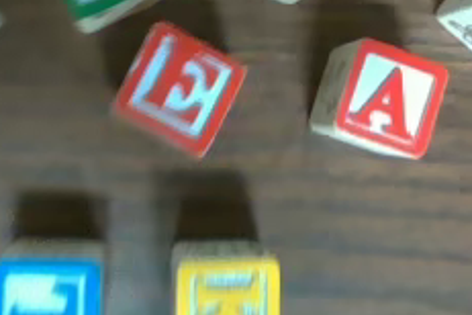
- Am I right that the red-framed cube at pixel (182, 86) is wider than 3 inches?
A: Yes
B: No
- B
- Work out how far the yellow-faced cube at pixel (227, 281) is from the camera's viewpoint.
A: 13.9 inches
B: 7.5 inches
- B
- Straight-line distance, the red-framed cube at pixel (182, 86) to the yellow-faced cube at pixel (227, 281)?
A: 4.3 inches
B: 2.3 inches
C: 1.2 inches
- B
